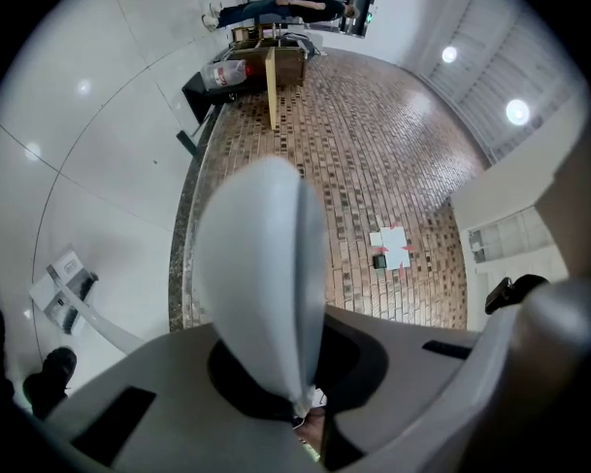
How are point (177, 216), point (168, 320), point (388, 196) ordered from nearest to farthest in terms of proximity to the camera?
1. point (168, 320)
2. point (177, 216)
3. point (388, 196)

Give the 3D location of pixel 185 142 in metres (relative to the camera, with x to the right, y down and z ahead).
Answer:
(-0.864, -0.738, 0.861)

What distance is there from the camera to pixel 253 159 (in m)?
1.022

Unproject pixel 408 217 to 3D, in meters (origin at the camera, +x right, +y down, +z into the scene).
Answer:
(0.871, -0.143, 0.971)

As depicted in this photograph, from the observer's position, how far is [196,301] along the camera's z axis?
2.502 ft

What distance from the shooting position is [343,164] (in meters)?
1.052

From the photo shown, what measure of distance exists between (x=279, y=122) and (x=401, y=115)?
1698 mm

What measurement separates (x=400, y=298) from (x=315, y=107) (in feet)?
6.252

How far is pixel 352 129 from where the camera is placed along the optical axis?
117.7cm

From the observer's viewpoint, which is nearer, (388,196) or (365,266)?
(365,266)

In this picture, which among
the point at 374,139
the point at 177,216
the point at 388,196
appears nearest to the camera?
the point at 177,216

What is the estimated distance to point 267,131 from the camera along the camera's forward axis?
110.6cm

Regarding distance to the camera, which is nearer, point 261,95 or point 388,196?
point 388,196

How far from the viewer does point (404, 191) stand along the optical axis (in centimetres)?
102.7

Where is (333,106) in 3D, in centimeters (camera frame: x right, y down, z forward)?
(43.0, -144.2, 126.9)

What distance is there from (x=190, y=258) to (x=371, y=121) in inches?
82.34

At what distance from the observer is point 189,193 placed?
0.913 m

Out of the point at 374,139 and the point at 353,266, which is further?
the point at 374,139

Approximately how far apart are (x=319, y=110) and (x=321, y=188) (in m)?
1.022

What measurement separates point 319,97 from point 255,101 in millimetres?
747

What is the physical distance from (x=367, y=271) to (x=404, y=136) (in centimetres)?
159.2

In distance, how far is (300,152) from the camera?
1.058 metres

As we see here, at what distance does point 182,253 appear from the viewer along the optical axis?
2.661ft
